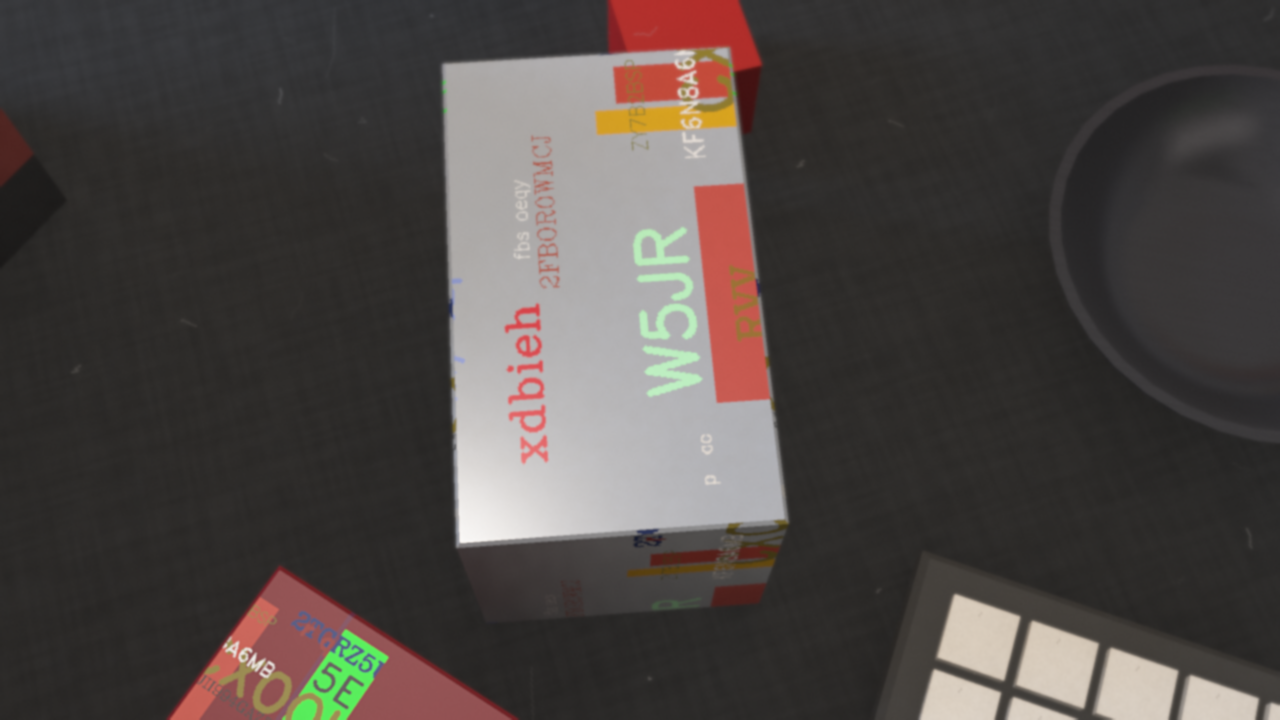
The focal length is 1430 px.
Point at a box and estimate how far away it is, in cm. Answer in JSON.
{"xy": [607, 338], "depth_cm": 30.8}
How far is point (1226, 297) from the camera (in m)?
0.388
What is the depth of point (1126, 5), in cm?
43.1
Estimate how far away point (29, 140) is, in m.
0.408
